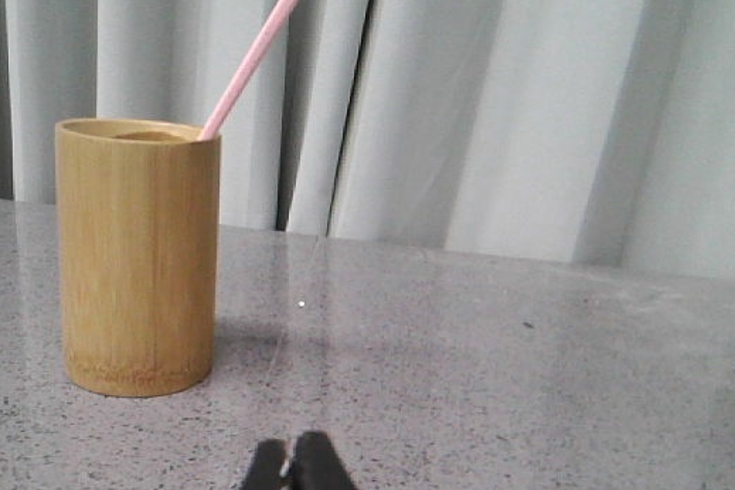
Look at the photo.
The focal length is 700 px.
**Question:** Measure the bamboo cylinder for me, longest side. (in cm) Round it. Answer in a sentence.
**Answer:** I'd guess 15 cm.

**Question:** Hey, how wide's the bamboo cylinder, in cm? Round it. Tell me briefly.
**Answer:** About 7 cm.

